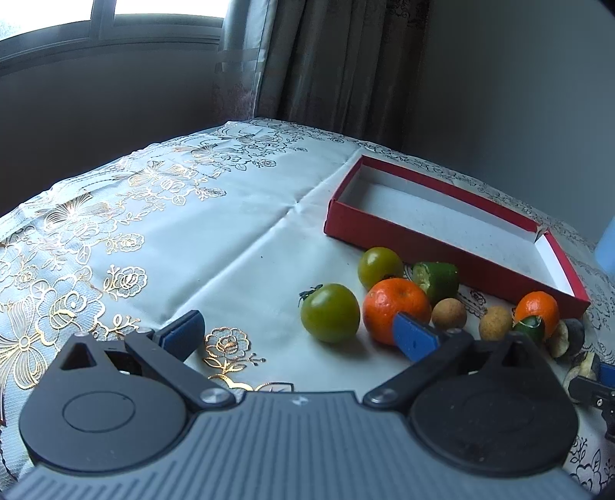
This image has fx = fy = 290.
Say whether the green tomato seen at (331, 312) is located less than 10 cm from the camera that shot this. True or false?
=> False.
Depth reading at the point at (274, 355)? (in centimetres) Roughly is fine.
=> 15 cm or so.
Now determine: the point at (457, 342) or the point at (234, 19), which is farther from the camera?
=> The point at (234, 19) lies farther out.
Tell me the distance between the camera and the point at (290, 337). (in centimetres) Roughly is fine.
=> Roughly 16 cm.
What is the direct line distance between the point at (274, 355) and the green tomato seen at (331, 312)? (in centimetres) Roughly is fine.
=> I get 4 cm.
